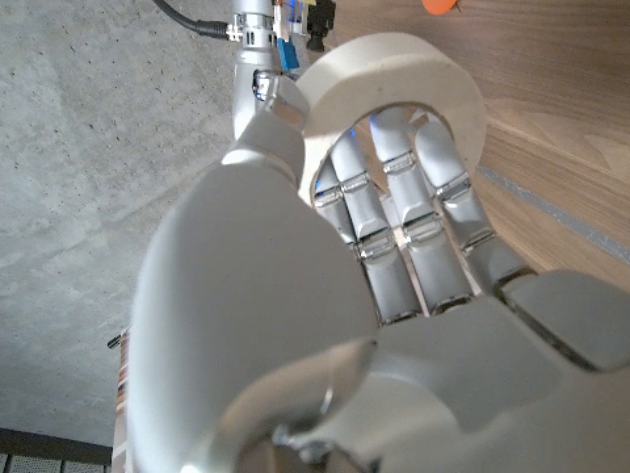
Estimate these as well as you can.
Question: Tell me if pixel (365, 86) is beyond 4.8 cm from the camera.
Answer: yes

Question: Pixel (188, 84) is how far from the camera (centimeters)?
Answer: Estimated at 81.3 cm.

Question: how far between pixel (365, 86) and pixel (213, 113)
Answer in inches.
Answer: Roughly 34.0 in in a straight line.

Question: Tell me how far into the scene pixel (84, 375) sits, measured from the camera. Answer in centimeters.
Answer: 120.2 cm.

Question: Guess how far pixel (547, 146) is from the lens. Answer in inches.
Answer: Depth: 12.2 in.

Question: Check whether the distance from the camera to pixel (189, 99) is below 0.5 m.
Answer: no

